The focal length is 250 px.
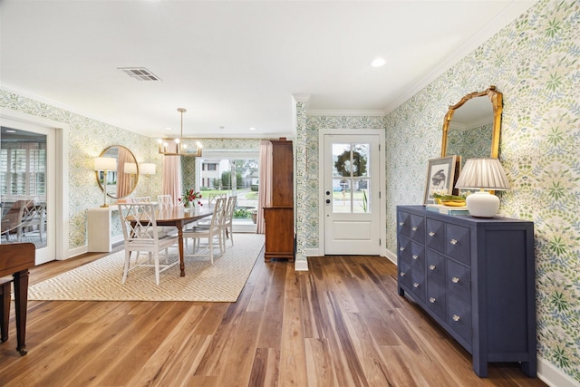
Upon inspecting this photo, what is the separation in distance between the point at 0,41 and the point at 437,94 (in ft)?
13.7

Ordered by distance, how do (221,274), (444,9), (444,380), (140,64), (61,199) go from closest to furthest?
1. (444,380)
2. (444,9)
3. (140,64)
4. (221,274)
5. (61,199)

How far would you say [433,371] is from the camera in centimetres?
158

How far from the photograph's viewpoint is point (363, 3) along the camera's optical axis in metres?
1.72

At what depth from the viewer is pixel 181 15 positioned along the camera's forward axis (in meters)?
1.86

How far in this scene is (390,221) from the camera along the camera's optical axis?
155 inches

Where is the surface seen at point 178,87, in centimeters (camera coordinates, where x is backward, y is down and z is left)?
(-321, -137, 144)

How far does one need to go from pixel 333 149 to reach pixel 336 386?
321 cm

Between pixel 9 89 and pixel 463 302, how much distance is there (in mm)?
5410

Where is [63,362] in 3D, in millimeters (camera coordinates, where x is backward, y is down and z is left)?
(-1669, 1131, 1516)

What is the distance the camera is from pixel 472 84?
2170 mm

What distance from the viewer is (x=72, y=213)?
4113 mm

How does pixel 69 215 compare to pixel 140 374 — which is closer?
pixel 140 374

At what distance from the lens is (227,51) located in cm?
234

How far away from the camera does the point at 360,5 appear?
1.74m

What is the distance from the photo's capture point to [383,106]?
3.90 meters

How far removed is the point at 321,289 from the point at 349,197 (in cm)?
171

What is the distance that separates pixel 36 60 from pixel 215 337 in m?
3.21

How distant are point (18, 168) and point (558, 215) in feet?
18.8

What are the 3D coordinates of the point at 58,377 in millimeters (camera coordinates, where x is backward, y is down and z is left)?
(-1534, 1134, 1428)

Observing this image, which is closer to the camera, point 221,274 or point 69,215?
point 221,274

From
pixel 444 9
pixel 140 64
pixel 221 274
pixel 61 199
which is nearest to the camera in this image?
pixel 444 9
